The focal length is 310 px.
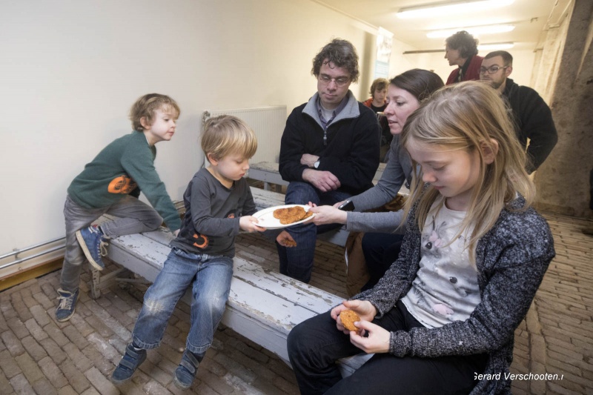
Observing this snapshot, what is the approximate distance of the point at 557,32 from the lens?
6.38 metres

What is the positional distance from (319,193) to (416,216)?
1103 millimetres

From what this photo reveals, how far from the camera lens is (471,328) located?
91cm

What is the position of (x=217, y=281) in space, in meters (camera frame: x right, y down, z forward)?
(-0.39, 0.42, 1.53)

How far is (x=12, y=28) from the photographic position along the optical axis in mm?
2117

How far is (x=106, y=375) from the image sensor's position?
5.31 feet

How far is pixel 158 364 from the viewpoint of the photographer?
1687 millimetres

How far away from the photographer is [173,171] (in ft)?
11.4

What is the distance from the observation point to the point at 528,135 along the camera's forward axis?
2.75m

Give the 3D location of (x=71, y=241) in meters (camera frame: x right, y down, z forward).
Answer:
(-1.47, 0.29, 2.02)

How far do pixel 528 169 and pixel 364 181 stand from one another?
1.07 metres

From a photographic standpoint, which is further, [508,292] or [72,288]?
[72,288]

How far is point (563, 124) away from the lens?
13.8 feet

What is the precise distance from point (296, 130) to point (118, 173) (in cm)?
127

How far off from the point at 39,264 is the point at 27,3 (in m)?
1.93

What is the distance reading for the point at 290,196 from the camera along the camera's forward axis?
2191mm

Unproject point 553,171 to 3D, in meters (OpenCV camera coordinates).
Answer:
(3.64, -0.37, 4.39)

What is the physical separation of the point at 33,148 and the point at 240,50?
2572 millimetres

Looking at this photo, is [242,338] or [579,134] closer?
[242,338]

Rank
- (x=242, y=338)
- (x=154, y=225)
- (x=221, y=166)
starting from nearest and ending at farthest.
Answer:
(x=221, y=166)
(x=242, y=338)
(x=154, y=225)

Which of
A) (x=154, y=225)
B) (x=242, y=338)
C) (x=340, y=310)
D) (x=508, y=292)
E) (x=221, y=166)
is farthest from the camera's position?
(x=154, y=225)

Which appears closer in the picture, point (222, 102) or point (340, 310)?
point (340, 310)

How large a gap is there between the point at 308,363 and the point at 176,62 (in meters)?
3.21
